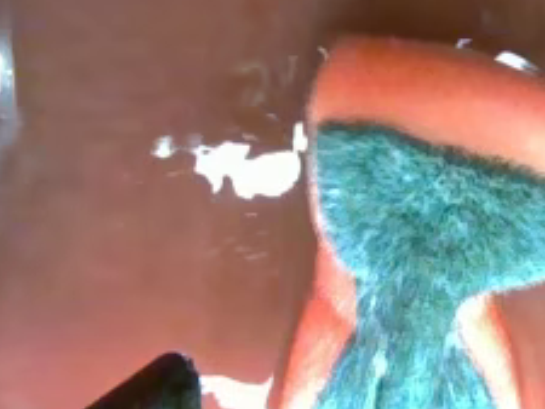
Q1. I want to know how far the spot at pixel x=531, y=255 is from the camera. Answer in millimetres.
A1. 119 mm.

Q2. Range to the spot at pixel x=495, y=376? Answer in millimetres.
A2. 143 mm.

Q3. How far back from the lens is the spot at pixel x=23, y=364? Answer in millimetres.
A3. 193 mm.

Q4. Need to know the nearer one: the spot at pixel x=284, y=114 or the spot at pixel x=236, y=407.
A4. The spot at pixel x=284, y=114.

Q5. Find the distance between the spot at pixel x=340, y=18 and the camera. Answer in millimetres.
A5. 132 mm.

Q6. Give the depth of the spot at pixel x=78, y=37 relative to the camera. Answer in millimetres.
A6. 142 mm.

